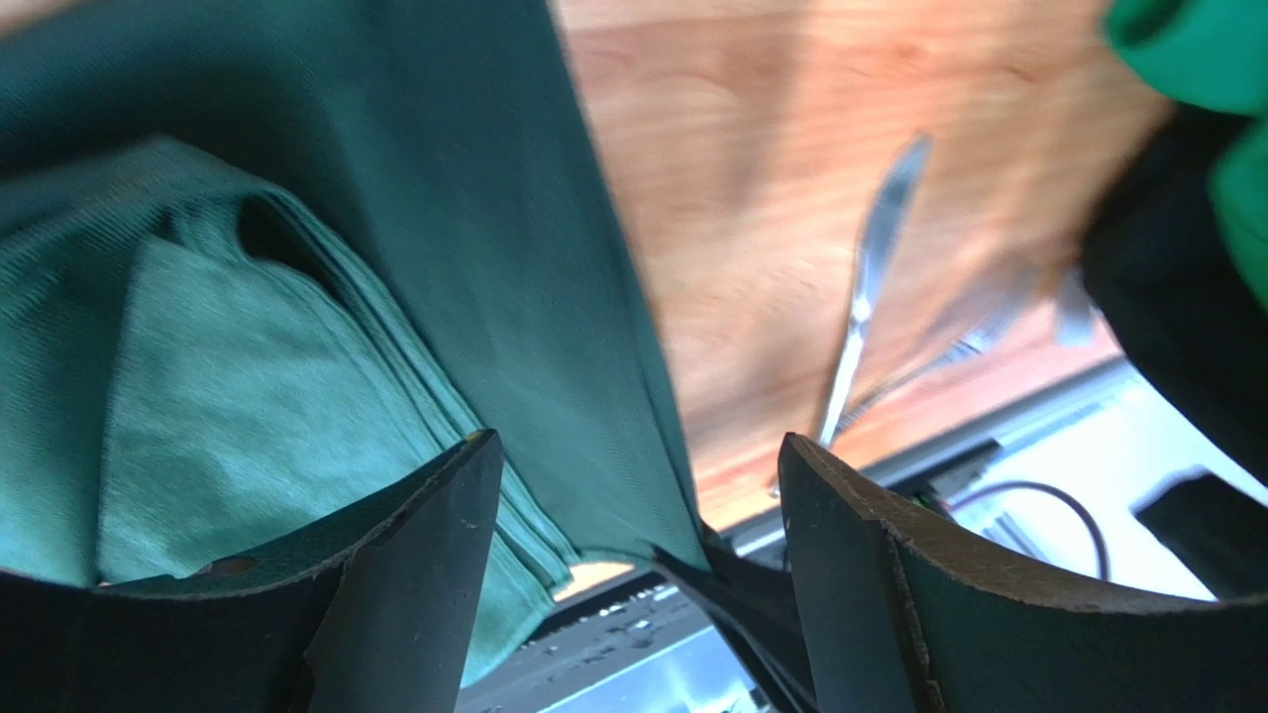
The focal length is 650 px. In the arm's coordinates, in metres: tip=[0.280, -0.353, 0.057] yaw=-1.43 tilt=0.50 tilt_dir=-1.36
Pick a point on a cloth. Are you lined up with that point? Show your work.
Cloth: at (270, 404)
Where the gripper would land: (569, 332)
Offset right in the image ≈ -0.073 m
Offset up in the image ≈ 0.004 m
Image right, in the arm's axes = (cos(yaw), sin(yaw)) = (cos(-1.43), sin(-1.43)) = (0.140, -0.990)
Image up, in the arm's axes = (-sin(yaw), cos(yaw)) = (0.990, 0.140)
Move = offset right × image right + offset up × image up = -0.073 × (0.140, -0.990) + 0.004 × (0.990, 0.140) = (-0.006, 0.073) m
Goal = tip + move = (0.280, -0.353) + (-0.006, 0.073) = (0.274, -0.280) m
Distance to move = √((-0.006)² + 0.073²) = 0.073 m
Lined up (within 0.02 m)? 0.073 ≥ 0.02, so no
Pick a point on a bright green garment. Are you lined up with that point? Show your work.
Bright green garment: at (1191, 43)
Where the gripper would land: (569, 332)
Offset right in the image ≈ 0.192 m
Offset up in the image ≈ 0.050 m
Image right, in the arm's axes = (cos(yaw), sin(yaw)) = (cos(-1.43), sin(-1.43)) = (0.140, -0.990)
Image up, in the arm's axes = (-sin(yaw), cos(yaw)) = (0.990, 0.140)
Move = offset right × image right + offset up × image up = 0.192 × (0.140, -0.990) + 0.050 × (0.990, 0.140) = (0.076, -0.183) m
Goal = tip + move = (0.280, -0.353) + (0.076, -0.183) = (0.356, -0.536) m
Distance to move = √(0.076² + (-0.183)²) = 0.198 m
Lined up (within 0.02 m)? 0.198 ≥ 0.02, so no
